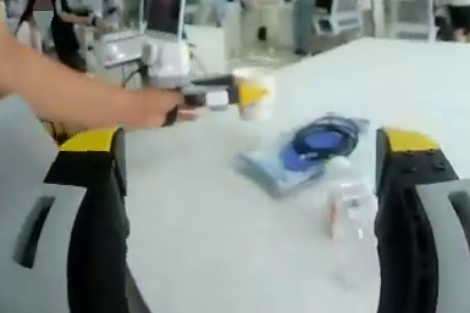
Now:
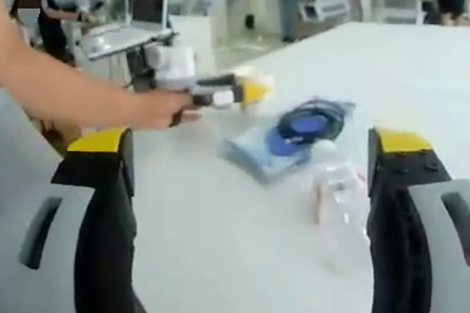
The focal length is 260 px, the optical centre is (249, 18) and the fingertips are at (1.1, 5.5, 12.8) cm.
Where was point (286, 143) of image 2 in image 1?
[300, 158]
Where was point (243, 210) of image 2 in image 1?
[256, 223]
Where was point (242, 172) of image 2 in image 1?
[256, 187]
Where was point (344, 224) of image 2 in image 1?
[358, 240]
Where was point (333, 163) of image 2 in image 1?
[348, 180]
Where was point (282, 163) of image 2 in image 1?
[296, 178]
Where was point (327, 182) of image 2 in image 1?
[342, 198]
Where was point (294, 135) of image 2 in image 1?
[309, 151]
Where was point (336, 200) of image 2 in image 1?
[350, 216]
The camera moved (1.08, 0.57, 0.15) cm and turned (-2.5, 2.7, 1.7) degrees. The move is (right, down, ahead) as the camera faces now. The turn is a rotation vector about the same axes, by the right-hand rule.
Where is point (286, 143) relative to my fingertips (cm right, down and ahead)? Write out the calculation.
Match in image 1: (300, 158)
Lens distortion: too large to triangulate
Estimated depth: about 34.6 cm
Right of the camera: about 5.4 cm
Down from the camera: about 18.2 cm
Offset = (right, down, depth) - fingertips = (5.4, 18.2, 34.6) - (1.1, 5.5, 12.8) = (4.3, 12.7, 21.8) cm
Would closing now pinch that exact spot? no
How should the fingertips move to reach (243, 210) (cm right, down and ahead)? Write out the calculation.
Match in image 1: (256, 223)
Lens distortion: too large to triangulate
Estimated depth: about 23.7 cm
Right of the camera: about -0.6 cm
Down from the camera: about 21.9 cm
Offset = (right, down, depth) - fingertips = (-0.6, 21.9, 23.7) - (1.1, 5.5, 12.8) = (-1.7, 16.4, 10.9) cm
Would closing now pinch that exact spot? no
